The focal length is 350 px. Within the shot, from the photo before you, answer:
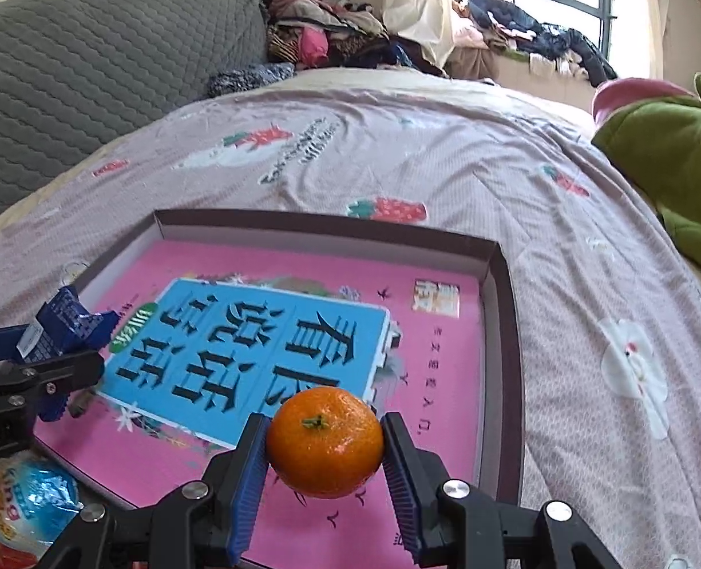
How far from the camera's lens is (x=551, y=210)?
33.5 cm

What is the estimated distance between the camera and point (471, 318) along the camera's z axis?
21.3 cm

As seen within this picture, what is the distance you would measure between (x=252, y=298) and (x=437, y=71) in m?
2.152

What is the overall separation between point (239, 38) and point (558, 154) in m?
1.332

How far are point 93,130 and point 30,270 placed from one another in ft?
2.072

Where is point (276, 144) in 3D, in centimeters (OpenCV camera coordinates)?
(-10.2, -20.4, 47.2)

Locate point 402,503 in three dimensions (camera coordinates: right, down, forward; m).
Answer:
(0.014, 0.055, 0.076)

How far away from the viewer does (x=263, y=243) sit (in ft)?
0.910

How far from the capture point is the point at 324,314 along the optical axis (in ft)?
0.717

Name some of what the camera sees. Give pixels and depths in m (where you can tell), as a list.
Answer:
- orange tangerine (325, 441): 0.093 m
- grey quilted cushion (45, 75)
- packet (58, 329): 0.133 m

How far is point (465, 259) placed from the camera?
9.62 inches

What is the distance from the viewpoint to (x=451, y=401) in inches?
6.55

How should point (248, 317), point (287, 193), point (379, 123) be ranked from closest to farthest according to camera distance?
point (248, 317), point (287, 193), point (379, 123)

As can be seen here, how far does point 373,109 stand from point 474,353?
0.575 meters

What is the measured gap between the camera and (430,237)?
24.8 cm

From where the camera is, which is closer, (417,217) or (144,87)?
(417,217)

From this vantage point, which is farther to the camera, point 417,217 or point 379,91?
point 379,91

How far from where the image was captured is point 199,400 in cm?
16.7
